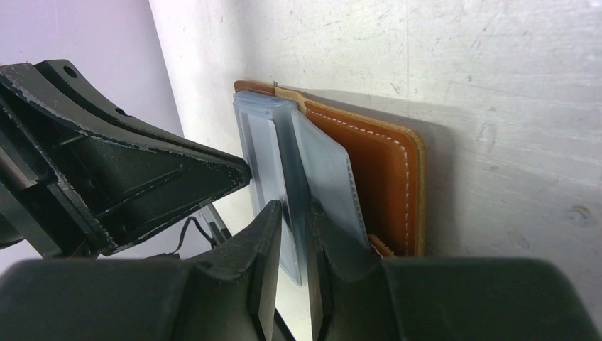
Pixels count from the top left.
Kindly provide the distance between point x=375, y=122 and point x=318, y=141.
(A) 77 mm
(B) 130 mm
(C) 46 mm
(D) 27 mm
=> (D) 27 mm
Camera distance of point x=318, y=141?
(A) 59 mm
(B) 114 mm
=> (B) 114 mm
Any idea how far point x=201, y=134 is from point x=176, y=130?
(A) 286 mm
(B) 193 mm
=> (A) 286 mm
